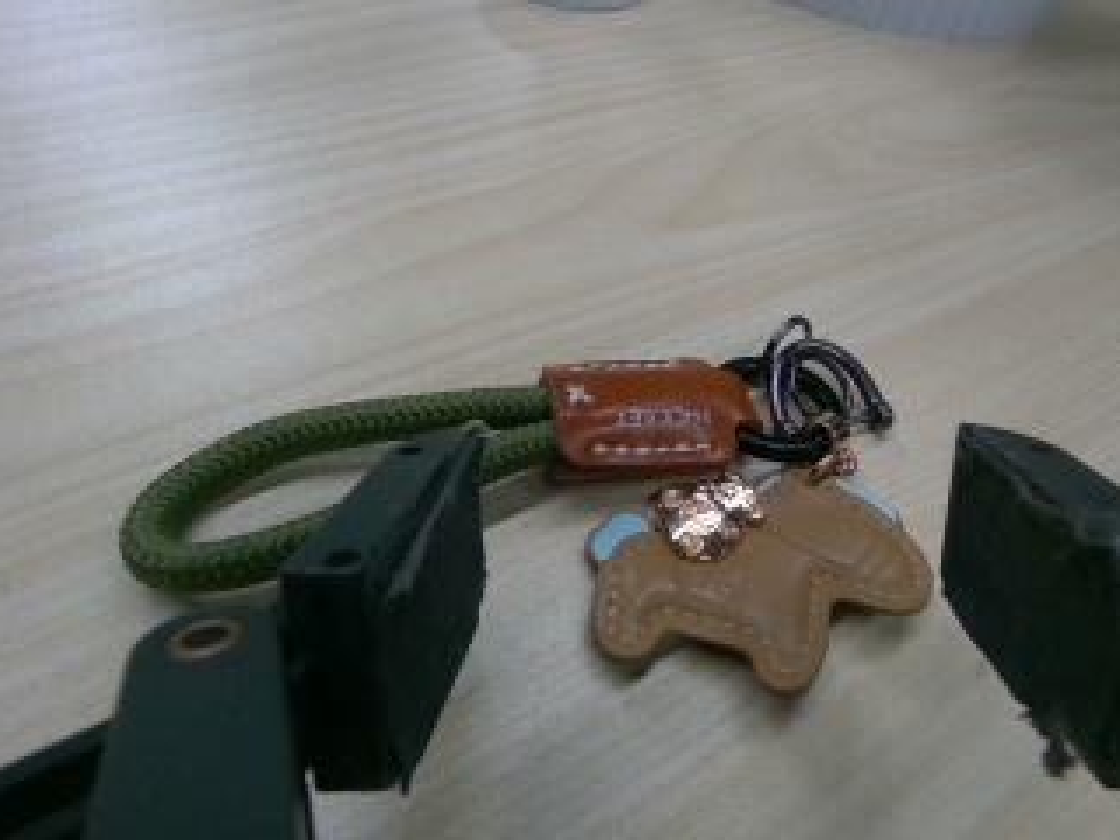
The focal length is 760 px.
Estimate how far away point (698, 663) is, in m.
0.120
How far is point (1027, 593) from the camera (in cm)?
8.1
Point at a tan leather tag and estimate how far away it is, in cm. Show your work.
Pixel: (652, 414)
Edge pixels: (647, 363), (652, 475)
Size in pixels = √((652 − 647)² + (475 − 363)²) = 112 px
Physical size ≈ 2.1 cm
Distance from the camera = focal length × physical size ÷ size in pixels = 760 × 2.1 ÷ 112 = 14.2 cm
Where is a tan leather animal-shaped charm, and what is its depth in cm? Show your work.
Pixel: (827, 551)
Edge pixels: (595, 634), (916, 547)
Size in pixels = √((916 − 595)² + (634 − 547)²) = 333 px
Physical size ≈ 5.7 cm
Distance from the camera = focal length × physical size ÷ size in pixels = 760 × 5.7 ÷ 333 = 13.0 cm
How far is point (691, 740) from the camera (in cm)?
11.3
